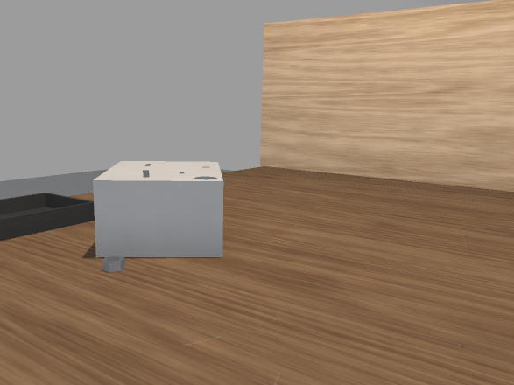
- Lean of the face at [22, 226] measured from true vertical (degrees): 0
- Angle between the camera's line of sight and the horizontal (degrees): 10
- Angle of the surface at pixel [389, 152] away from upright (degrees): 0
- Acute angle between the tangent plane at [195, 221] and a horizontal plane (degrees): 90
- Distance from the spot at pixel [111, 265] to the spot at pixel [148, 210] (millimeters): 60
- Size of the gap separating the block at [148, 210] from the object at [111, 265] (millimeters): 23
